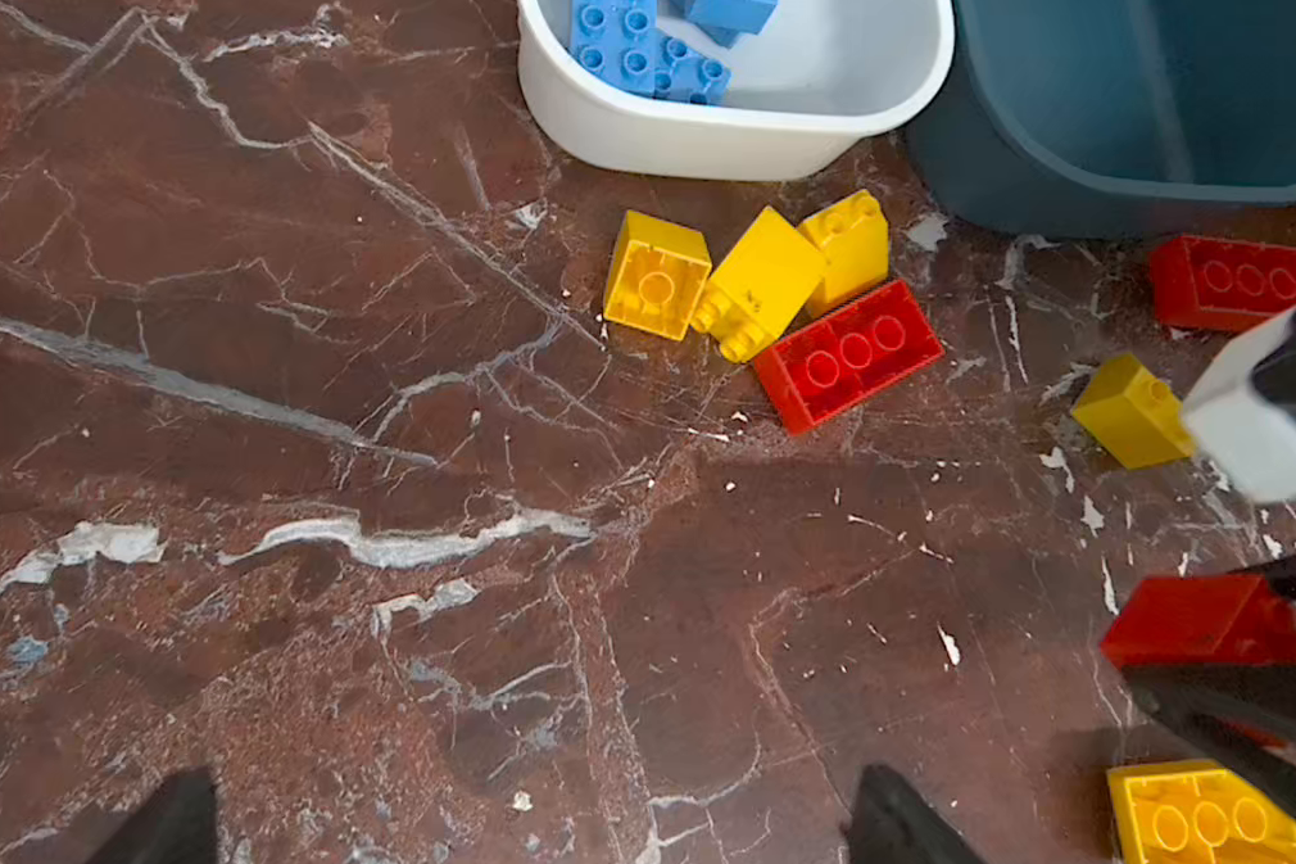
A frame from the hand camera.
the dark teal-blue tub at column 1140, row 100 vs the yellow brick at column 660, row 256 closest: the yellow brick
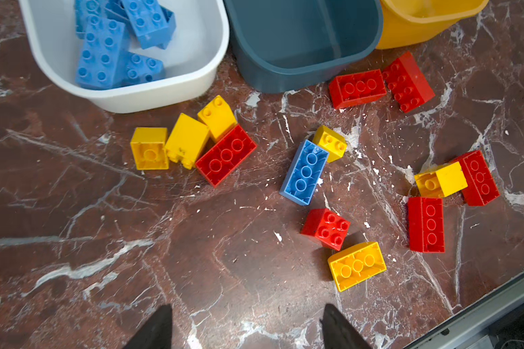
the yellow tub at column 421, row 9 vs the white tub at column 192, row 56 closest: the white tub
